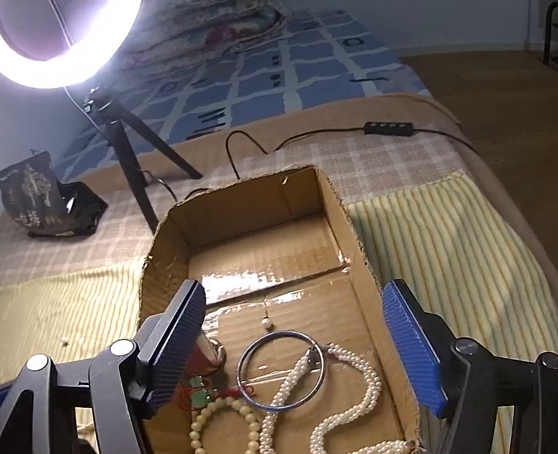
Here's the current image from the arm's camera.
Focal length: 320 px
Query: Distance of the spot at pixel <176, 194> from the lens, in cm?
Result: 44.1
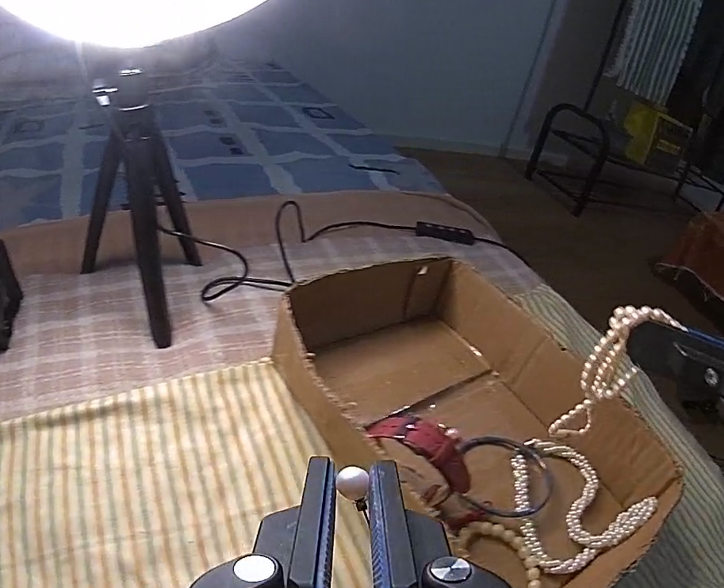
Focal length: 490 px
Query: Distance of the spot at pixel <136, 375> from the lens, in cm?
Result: 31.4
